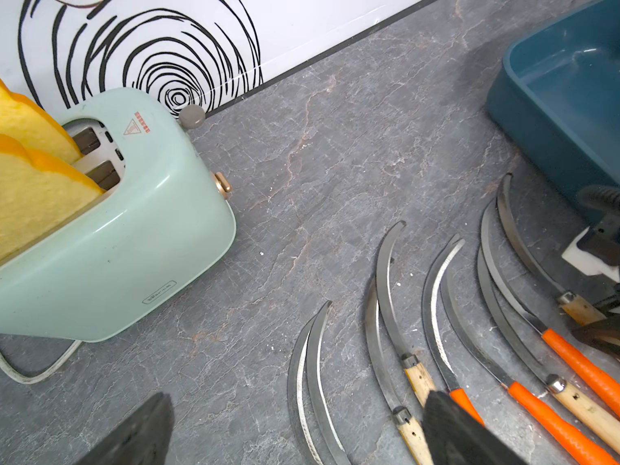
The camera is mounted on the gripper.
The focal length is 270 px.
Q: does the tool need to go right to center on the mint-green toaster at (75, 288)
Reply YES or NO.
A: NO.
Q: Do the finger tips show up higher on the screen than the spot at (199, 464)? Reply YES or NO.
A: YES.
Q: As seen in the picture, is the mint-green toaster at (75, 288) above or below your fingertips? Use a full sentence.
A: The mint-green toaster at (75, 288) appears above the fingertips in the picture.
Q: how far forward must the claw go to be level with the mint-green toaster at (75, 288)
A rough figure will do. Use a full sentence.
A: In the gripper's forward direction, the gap from the tips to the mint-green toaster at (75, 288) measures 5 in.
